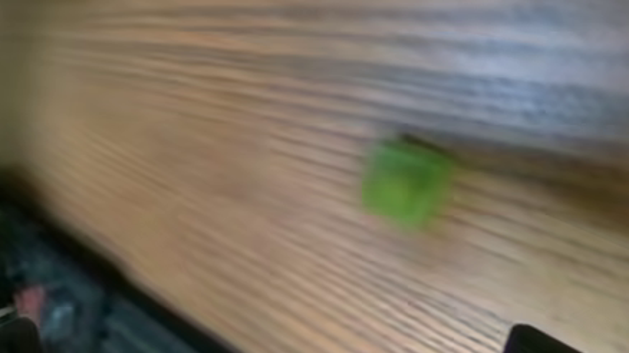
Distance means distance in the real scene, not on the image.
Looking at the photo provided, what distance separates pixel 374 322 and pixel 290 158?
86 millimetres

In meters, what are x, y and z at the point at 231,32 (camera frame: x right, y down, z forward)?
(-0.041, -0.071, 0.234)

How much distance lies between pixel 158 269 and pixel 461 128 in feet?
0.65

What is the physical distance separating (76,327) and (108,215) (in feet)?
0.28

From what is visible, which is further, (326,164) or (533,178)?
(326,164)

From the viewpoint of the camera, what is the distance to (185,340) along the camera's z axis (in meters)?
0.28

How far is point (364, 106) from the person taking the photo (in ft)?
0.68

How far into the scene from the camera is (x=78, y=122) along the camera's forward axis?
30.2cm

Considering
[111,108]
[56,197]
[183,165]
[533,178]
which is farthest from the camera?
[56,197]

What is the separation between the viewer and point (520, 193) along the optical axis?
0.18 meters

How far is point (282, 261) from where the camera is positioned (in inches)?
9.41

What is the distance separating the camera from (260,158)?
23.6 cm

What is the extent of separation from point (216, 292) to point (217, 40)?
0.454 ft

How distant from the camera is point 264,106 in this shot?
0.23 metres

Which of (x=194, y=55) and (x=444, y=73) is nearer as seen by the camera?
(x=444, y=73)

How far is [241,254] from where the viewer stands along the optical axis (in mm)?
251

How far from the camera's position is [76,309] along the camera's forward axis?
307mm

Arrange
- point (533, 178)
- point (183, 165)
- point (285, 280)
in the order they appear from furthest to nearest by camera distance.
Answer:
point (183, 165), point (285, 280), point (533, 178)

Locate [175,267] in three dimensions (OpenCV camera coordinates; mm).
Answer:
(-85, 56, 278)

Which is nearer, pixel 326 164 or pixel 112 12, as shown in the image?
pixel 326 164

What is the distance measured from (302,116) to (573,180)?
0.11 meters

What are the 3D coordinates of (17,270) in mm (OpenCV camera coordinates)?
(-213, 67, 314)

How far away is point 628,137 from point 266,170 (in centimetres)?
14.5
